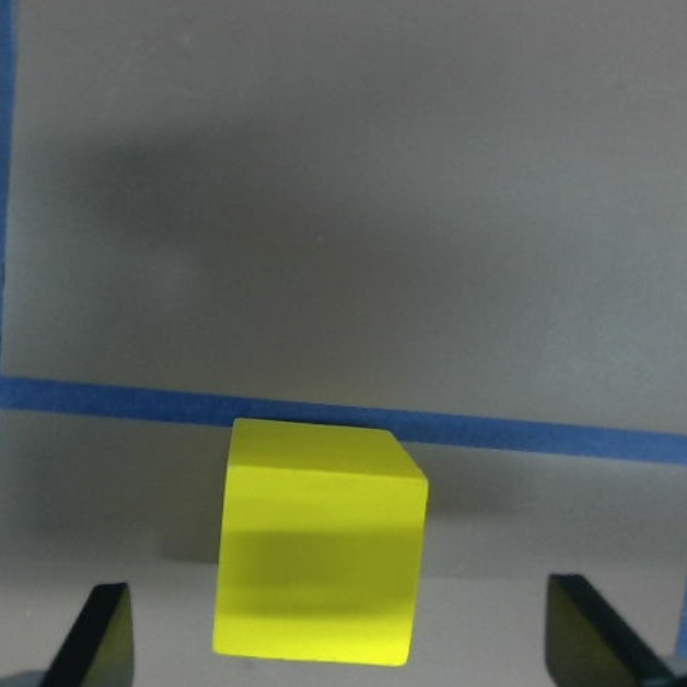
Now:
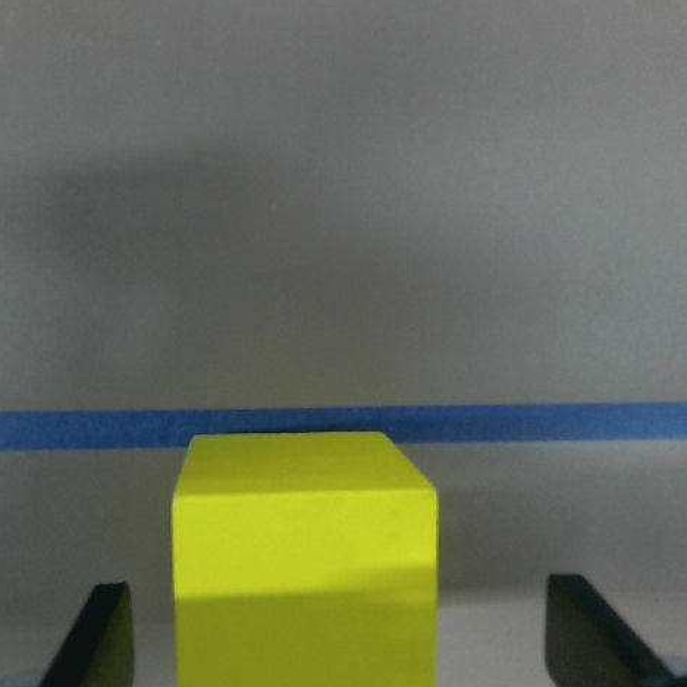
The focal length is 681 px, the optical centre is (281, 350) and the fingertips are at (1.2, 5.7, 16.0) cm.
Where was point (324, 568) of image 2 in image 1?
[337, 529]
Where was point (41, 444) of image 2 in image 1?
[112, 412]
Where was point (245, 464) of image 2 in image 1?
[281, 446]
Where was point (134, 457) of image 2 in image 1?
[185, 431]
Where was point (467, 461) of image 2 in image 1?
[455, 461]
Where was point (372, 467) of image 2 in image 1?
[379, 457]
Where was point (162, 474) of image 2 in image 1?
[208, 448]
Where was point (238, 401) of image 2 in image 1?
[273, 393]
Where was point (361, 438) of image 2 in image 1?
[372, 433]
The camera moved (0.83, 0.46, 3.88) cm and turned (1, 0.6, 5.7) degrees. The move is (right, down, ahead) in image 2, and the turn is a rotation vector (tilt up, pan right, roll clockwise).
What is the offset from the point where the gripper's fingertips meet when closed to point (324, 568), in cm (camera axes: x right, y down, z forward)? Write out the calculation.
In image 1: (337, 529)
Lens distortion: small
Corrected for the turn = (337, 529) rotated by (-1, -0.6, -5.7) degrees = (348, 535)
Parallax in y = 535 − 568 = -33 px
Pixels from centre = 535 − 350 = 185 px
Depth = (focal length × move down − pixels from centre × move ahead) ÷ parallax = (681 × 0.46 − 185 × 3.88) ÷ (-33) = (313.26 − 717.8) ÷ (-33) = -404.54 ÷ (-33) = 12.3 cm
Right of the camera = (x − centre x) × depth ÷ focal length = (324 − 281) × 12.3 ÷ 681 = 0.8 cm
Down from the camera = (y − centre y) × depth ÷ focal length = (568 − 350) × 12.3 ÷ 681 = 3.9 cm
From the fingertips = (right, down, depth) − fingertips = (0.8, 3.9, 12.3) − (1.2, 5.7, 16.0) = (-0.4, -1.8, -3.7) cm
Between the fingers? no
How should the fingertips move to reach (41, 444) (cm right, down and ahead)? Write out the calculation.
In image 1: (112, 412)
Lens distortion: small
Corrected for the turn = (112, 412) rotated by (-1, -0.6, -5.7) degrees = (112, 441)
Parallax in x = 112 − 41 = 71 px
Pixels from centre = 112 − 281 = -169 px
Depth = (focal length × move right − pixels from centre × move ahead) ÷ parallax = (681 × 0.83 − (-169) × 3.88) ÷ 71 = (565.23 − (-655.72)) ÷ 71 = 1220.95 ÷ 71 = 17.2 cm
Right of the camera = (x − centre x) × depth ÷ focal length = (41 − 281) × 17.2 ÷ 681 = -6.1 cm
Down from the camera = (y − centre y) × depth ÷ focal length = (444 − 350) × 17.2 ÷ 681 = 2.4 cm
From the fingertips = (right, down, depth) − fingertips = (-6.1, 2.4, 17.2) − (1.2, 5.7, 16.0) = (-7.3, -3.3, 1.2) cm
Between the fingers? no
